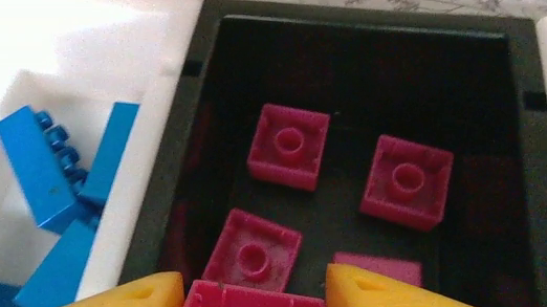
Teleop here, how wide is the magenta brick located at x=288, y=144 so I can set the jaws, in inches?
1.2
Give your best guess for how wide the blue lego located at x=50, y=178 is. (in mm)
30
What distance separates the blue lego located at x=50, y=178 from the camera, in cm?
18.4
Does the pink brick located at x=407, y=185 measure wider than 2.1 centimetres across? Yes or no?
Yes
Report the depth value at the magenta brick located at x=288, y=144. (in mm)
193
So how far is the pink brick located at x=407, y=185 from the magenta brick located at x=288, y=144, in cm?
5.6
